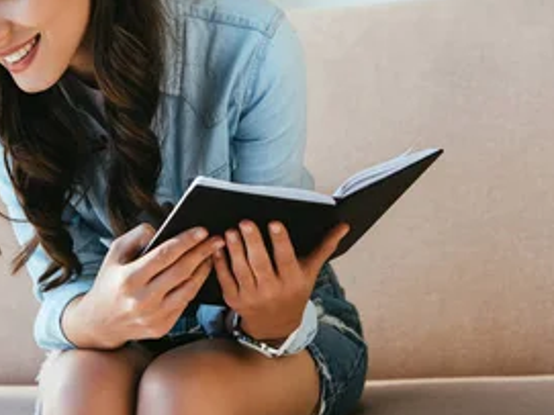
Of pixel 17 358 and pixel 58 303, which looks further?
pixel 17 358

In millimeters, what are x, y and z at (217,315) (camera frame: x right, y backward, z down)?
(-66, -1543, 121)

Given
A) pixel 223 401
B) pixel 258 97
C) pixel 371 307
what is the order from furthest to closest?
pixel 371 307, pixel 258 97, pixel 223 401

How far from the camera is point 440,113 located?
2014 millimetres

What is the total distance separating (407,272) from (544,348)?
213mm

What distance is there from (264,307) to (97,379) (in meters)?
0.18

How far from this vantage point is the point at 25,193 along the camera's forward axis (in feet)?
5.23

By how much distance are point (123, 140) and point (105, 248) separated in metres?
0.16

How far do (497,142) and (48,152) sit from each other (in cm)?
70

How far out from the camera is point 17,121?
1.59 metres

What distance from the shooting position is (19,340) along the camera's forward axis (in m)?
2.05

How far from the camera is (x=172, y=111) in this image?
159cm

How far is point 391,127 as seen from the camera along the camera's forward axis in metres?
2.03

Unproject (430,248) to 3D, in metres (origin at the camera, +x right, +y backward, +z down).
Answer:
(0.22, -1.97, 0.06)

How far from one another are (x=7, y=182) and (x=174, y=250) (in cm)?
42

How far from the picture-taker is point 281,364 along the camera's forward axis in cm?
145

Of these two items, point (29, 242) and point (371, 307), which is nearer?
point (29, 242)

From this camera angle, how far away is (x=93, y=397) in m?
1.33

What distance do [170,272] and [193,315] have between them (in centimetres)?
28

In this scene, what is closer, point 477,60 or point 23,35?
point 23,35

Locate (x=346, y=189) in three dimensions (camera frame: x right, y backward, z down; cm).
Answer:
(6, -128, -2)

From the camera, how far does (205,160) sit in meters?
1.59

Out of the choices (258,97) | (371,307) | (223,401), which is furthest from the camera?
(371,307)
